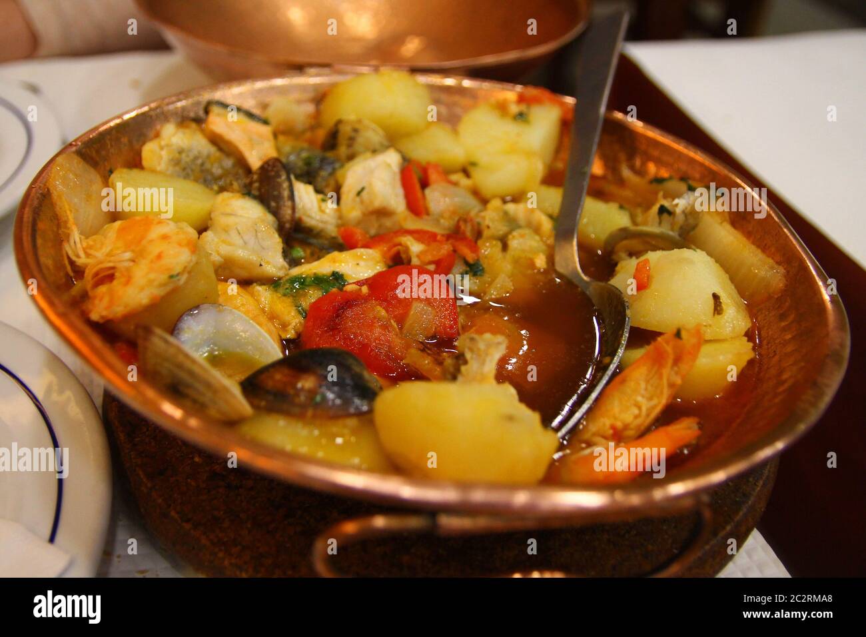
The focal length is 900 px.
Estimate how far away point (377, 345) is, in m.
0.317
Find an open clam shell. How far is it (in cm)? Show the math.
Pixel: (189, 377)
Opposite edges: (136, 336), (243, 418)
Apparent span = √((243 − 136)² + (418 − 336)²) = 135 px
True span ≈ 3.9 cm
Depth = focal length × true span / apparent span = 900 × 3.9 / 135 = 26.0 cm
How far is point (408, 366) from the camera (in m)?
0.317
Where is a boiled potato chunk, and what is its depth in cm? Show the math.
Pixel: (463, 432)
Opposite edges: (373, 414), (555, 451)
Apparent span = √((555 − 373)² + (451 − 414)²) = 186 px
True span ≈ 5.3 cm
Depth = focal length × true span / apparent span = 900 × 5.3 / 186 = 25.6 cm
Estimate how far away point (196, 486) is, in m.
0.298
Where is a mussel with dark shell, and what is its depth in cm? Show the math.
Pixel: (314, 384)
Opposite edges: (241, 386), (380, 384)
Apparent span = √((380 − 241)² + (386 − 384)²) = 139 px
True span ≈ 4.2 cm
Depth = focal length × true span / apparent span = 900 × 4.2 / 139 = 27.2 cm
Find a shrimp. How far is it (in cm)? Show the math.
Pixel: (635, 449)
Opposite edges: (548, 480), (699, 430)
Apparent span = √((699 − 548)² + (480 − 430)²) = 159 px
True span ≈ 5.0 cm
Depth = focal length × true span / apparent span = 900 × 5.0 / 159 = 28.3 cm
